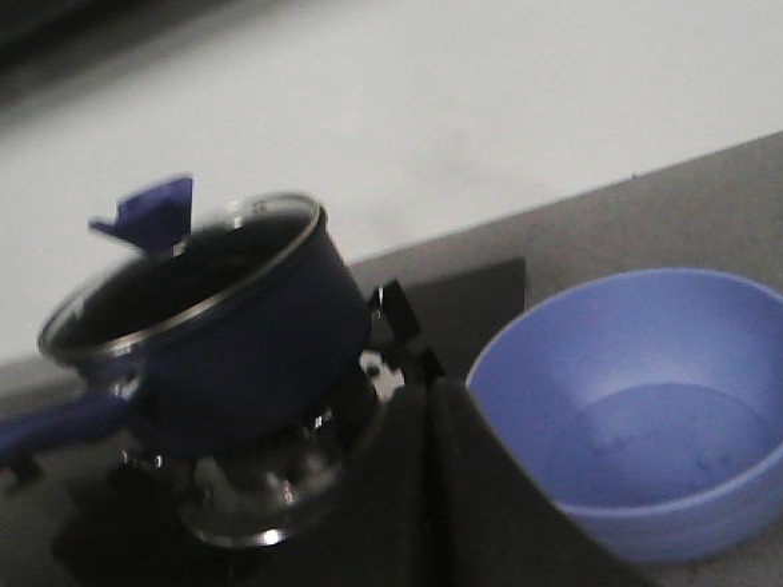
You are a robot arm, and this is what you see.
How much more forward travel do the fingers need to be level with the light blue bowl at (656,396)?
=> 7.3 inches
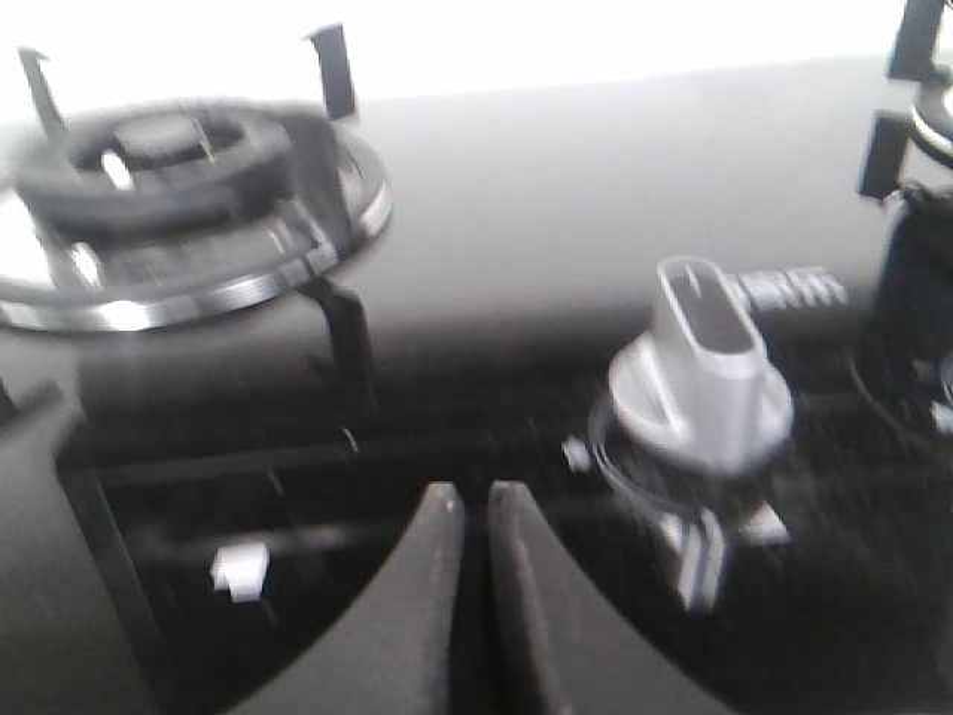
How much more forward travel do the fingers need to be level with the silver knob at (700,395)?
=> 2.1 inches
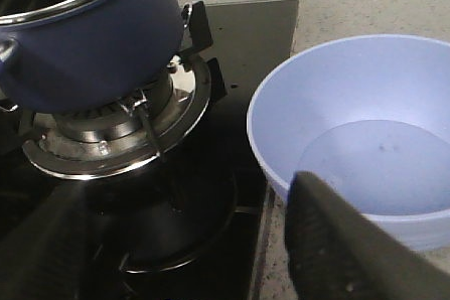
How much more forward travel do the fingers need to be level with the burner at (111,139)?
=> 10.3 inches
